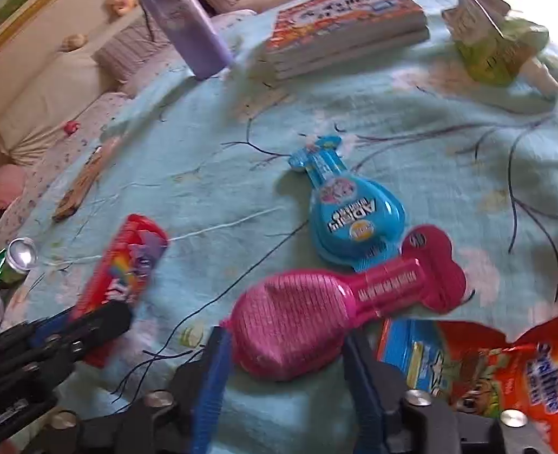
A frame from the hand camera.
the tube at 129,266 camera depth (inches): 6.6
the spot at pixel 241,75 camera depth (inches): 14.0
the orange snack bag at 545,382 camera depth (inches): 2.9
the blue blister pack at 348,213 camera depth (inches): 5.9
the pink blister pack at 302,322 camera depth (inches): 4.9
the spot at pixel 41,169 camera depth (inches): 51.9
